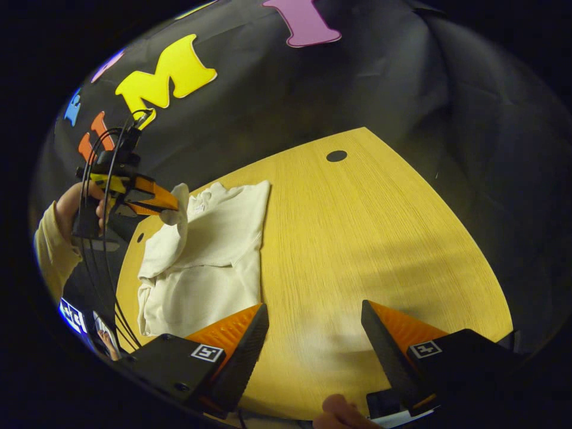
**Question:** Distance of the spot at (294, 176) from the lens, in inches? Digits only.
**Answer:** 19

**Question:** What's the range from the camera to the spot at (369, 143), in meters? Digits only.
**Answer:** 0.46

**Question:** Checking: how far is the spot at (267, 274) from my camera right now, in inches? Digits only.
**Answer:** 12

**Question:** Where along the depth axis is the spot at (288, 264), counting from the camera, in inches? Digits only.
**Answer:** 12

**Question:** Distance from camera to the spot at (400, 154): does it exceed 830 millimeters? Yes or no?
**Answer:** No.

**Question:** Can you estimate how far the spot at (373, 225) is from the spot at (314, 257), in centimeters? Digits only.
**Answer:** 11

